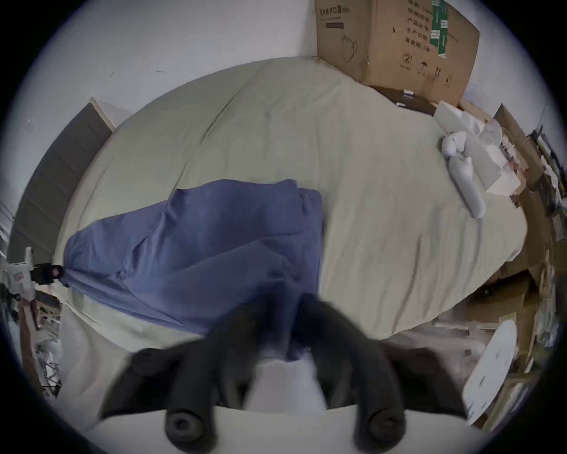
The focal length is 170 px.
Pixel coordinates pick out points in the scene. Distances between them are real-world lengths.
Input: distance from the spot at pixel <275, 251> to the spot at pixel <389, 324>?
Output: Roughly 15.5 centimetres
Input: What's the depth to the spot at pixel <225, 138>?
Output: Roughly 27.0 centimetres
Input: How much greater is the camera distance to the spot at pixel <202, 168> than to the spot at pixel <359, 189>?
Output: Roughly 4.3 centimetres
